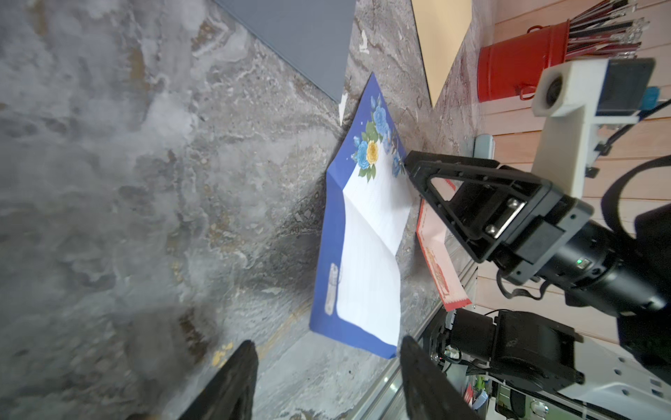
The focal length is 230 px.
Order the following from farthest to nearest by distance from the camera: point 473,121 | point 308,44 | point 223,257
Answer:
point 473,121 → point 308,44 → point 223,257

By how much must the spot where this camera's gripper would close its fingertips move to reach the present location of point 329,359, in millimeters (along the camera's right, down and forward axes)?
(0, 42, 66)

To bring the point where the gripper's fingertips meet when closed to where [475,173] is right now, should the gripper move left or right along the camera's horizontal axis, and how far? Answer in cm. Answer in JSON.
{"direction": "right", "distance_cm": 10.3}

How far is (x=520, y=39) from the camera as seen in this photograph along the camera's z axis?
0.39 m

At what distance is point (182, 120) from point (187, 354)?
0.08 meters

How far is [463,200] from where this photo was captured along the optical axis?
184 mm

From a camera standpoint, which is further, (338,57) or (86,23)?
(338,57)

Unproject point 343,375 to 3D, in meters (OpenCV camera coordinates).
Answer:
(0.011, 0.113, 0.177)

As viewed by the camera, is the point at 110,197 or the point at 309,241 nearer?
the point at 110,197

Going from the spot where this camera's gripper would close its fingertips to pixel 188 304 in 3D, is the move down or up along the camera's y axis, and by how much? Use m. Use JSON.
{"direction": "up", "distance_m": 0.018}

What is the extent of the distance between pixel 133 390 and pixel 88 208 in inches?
2.29

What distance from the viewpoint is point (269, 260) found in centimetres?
11.7

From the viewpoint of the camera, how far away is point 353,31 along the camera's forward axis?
150mm

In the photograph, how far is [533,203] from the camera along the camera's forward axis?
150mm

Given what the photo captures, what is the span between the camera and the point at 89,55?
0.07m

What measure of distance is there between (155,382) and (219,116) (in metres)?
0.09

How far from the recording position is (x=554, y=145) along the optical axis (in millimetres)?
174

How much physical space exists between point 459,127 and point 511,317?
271mm

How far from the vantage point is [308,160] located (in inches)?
5.12

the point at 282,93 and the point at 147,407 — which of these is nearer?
the point at 147,407

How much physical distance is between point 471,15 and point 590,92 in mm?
291

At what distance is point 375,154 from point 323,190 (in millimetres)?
63

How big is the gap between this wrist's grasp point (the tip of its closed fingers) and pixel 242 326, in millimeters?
42

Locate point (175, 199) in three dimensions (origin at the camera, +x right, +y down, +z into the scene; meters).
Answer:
(-0.055, -0.005, 0.083)

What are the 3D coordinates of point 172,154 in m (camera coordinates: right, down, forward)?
(-0.055, -0.020, 0.082)

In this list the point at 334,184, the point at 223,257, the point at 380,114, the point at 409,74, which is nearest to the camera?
the point at 223,257

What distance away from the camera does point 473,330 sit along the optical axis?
0.35 metres
